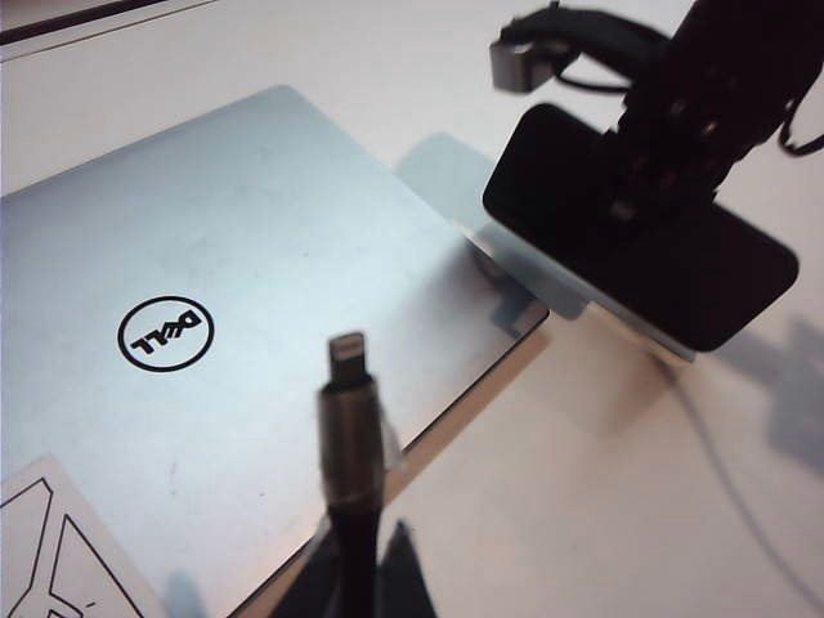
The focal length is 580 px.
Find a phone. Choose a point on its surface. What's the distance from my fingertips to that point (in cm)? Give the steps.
Where the fingertips would meet: pixel (365, 544), depth ≈ 9.5 cm
Phone: pixel (637, 246), depth ≈ 31.3 cm
Forward = object depth − fingertip depth = 31.3 − 9.5 = 21.8 cm
Right of the fingertips ≈ 12.4 cm
Down from the fingertips ≈ -7.2 cm
Total distance = √(forward² + right² + down²) = √(21.8² + 12.4² + (-7.2)²) = 26.1 cm
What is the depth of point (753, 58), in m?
0.216
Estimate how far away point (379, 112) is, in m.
0.414
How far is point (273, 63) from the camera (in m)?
0.420
